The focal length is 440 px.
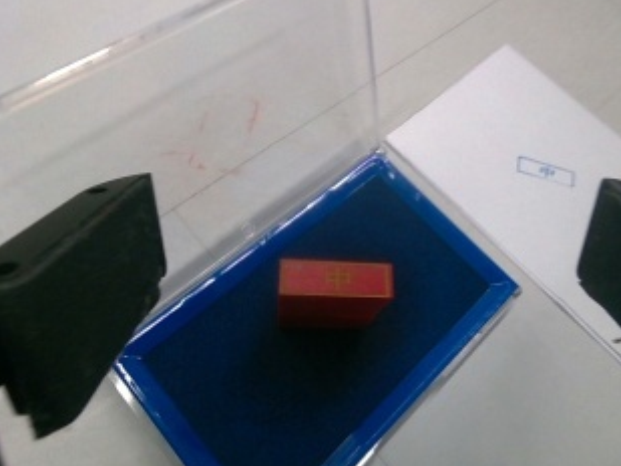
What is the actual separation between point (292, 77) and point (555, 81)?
0.490 feet

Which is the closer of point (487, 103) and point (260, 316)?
point (260, 316)

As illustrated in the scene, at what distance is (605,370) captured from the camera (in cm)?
17.2

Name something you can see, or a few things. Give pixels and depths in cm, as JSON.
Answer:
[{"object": "small red block", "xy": [334, 292], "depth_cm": 12.2}, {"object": "blue-lined open case", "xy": [218, 392], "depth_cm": 14.8}]

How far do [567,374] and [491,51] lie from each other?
0.586 feet

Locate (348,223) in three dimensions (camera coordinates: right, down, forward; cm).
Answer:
(1.6, -0.4, 17.5)

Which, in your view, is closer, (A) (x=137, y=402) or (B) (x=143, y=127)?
(A) (x=137, y=402)

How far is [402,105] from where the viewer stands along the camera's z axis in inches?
8.69

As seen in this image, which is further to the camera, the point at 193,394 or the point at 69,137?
the point at 69,137

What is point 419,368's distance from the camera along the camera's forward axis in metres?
0.15

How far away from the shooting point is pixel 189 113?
0.691 feet

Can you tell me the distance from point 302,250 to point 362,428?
67mm

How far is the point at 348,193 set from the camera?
0.589 feet

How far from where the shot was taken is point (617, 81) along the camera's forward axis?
9.55 inches

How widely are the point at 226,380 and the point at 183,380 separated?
0.01 meters

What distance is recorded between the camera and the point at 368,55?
234mm

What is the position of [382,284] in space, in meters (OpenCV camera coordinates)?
(0.021, 0.015, 0.123)

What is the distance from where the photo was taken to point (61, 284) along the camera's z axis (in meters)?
0.07
